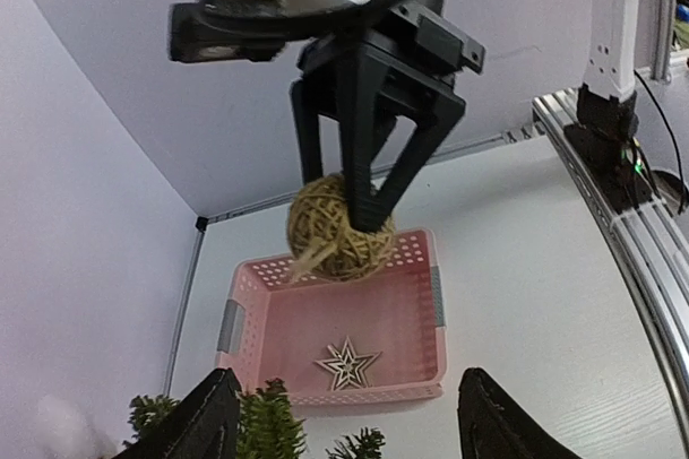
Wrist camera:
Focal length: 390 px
Say whether the wooden star appears up or down from the twine ball in the image.
1: up 2: down
Answer: 2: down
Is the twine ball at a larger or smaller distance from the camera than the wooden star? Select farther or closer.
1: closer 2: farther
Answer: 1: closer
